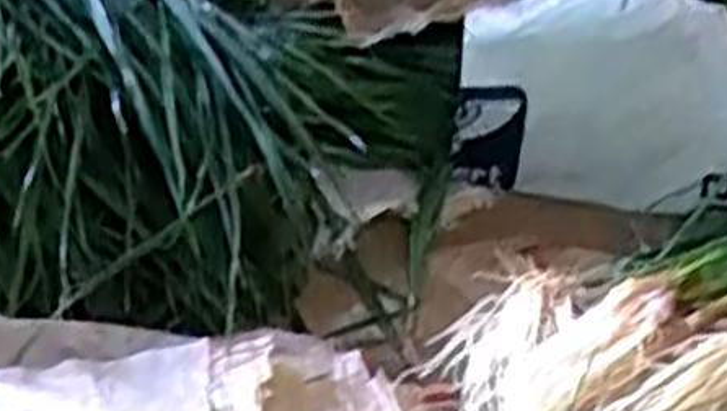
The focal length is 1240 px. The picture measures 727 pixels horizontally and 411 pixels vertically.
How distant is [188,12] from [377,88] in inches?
7.89

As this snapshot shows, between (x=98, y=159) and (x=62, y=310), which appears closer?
(x=62, y=310)

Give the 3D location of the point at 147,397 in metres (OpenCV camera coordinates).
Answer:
(-0.153, 0.136, 0.878)

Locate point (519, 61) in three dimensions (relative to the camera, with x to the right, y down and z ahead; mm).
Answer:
(153, -142, 1213)

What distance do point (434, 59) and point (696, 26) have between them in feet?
0.87

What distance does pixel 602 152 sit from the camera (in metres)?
1.30

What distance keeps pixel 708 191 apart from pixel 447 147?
0.879ft

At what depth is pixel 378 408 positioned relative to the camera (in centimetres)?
90.9

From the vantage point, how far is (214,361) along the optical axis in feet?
3.01

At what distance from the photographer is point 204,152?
106.6cm

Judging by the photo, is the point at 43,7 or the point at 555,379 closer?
the point at 555,379

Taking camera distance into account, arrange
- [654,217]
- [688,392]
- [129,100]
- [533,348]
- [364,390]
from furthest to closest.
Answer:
[654,217]
[129,100]
[364,390]
[533,348]
[688,392]

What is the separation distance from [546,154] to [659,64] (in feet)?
0.47

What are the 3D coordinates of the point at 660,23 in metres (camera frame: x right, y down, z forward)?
(0.297, -0.181, 1.229)

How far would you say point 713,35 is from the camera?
123.2cm

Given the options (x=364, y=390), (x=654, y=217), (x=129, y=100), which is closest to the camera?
(x=364, y=390)

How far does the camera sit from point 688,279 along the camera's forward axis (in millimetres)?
835

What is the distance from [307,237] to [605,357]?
0.44 m

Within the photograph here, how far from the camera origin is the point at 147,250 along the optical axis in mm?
985

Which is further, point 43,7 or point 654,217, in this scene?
point 654,217

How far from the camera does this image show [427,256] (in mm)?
1182

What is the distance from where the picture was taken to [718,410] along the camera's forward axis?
27.81 inches

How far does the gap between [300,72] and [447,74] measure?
0.479ft
